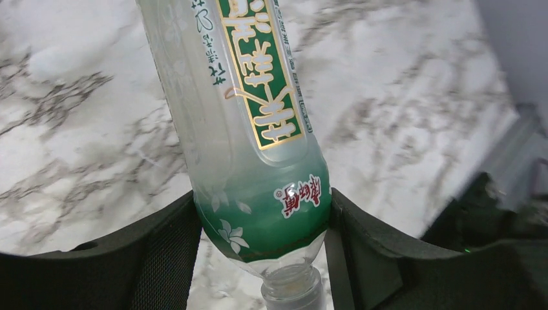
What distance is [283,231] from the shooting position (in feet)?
0.340

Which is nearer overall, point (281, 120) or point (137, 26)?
point (281, 120)

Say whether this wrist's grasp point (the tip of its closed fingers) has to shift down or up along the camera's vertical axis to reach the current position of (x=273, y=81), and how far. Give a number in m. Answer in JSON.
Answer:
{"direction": "up", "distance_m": 0.047}

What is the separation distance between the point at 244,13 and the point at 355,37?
0.998 ft

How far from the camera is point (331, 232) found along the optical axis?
123 millimetres

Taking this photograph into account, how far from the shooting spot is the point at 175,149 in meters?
0.264

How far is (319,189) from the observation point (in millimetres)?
111

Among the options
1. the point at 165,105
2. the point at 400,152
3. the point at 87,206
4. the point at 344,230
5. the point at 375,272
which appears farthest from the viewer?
the point at 400,152

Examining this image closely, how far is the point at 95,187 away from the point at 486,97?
59.5 cm

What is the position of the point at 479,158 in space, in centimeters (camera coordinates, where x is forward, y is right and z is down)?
(47.6, 34.8, 0.0)

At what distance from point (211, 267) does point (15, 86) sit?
0.222m

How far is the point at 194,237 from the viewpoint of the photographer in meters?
0.128

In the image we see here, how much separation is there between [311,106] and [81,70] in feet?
0.745

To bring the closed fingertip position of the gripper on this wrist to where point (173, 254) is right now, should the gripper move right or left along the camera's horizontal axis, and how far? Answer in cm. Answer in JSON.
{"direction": "left", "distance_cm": 3.0}

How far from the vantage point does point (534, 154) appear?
55.0cm

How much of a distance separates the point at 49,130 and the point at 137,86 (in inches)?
2.99

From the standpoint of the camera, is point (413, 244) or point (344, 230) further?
point (344, 230)

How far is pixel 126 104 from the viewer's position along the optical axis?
247 millimetres

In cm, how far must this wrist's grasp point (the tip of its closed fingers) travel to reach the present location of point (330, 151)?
20.7

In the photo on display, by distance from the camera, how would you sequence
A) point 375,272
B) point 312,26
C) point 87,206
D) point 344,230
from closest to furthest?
point 375,272, point 344,230, point 87,206, point 312,26

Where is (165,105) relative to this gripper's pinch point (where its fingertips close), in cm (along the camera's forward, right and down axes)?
(11.2, -9.6, -6.8)

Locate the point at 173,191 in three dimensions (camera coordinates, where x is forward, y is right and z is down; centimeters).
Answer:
(26.2, -9.7, 3.1)

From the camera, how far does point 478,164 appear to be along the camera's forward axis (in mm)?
474

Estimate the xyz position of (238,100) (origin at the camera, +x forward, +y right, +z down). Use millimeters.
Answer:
(98, -13, -20)

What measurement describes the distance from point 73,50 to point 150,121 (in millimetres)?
81

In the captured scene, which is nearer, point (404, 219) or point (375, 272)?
point (375, 272)

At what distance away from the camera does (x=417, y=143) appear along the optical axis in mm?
408
